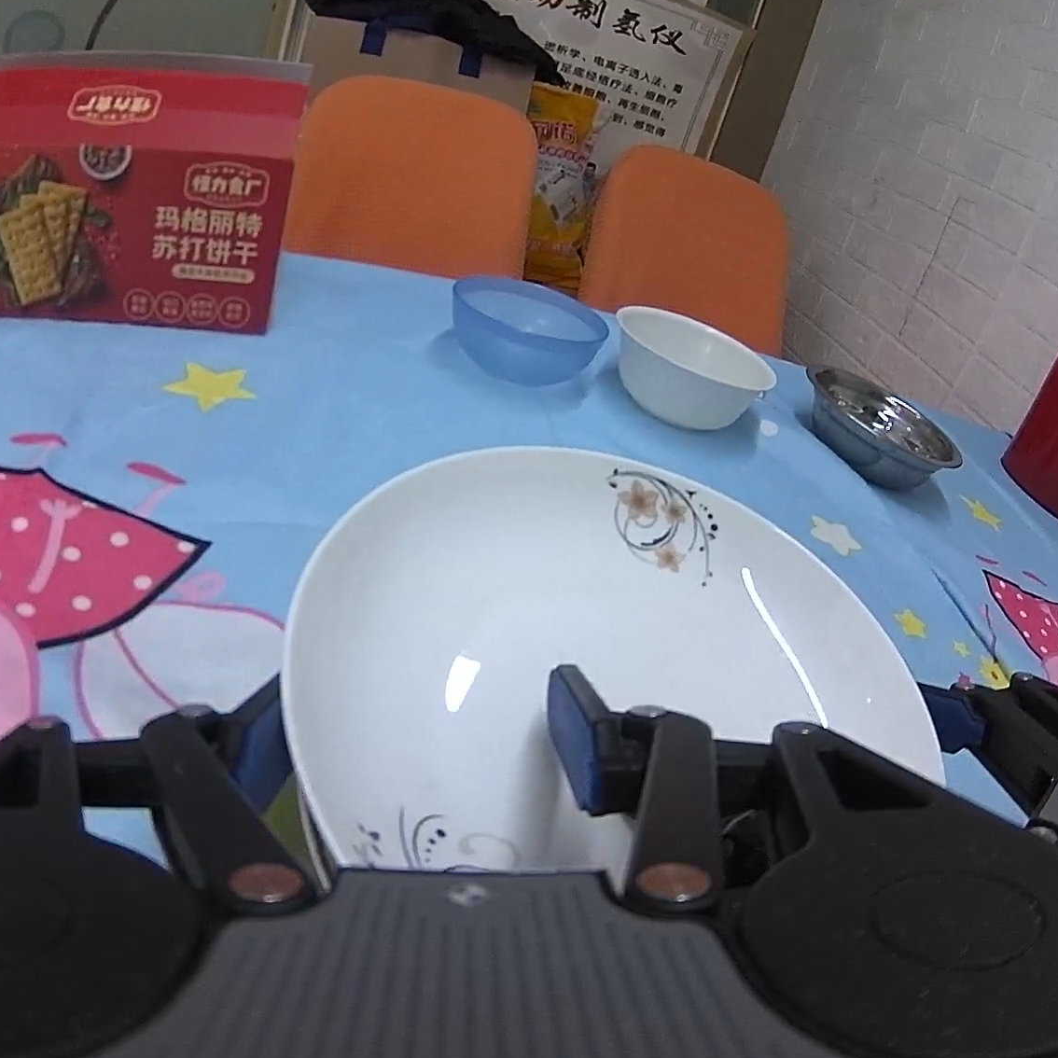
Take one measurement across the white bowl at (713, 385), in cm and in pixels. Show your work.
Actual size ≈ 8.8 cm
Edge pixels: (620, 345), (752, 401)
Apparent size = √((752 - 620)² + (401 - 345)²) = 143 px
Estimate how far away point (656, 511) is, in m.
0.205
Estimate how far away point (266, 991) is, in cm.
4.4
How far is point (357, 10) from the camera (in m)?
0.932
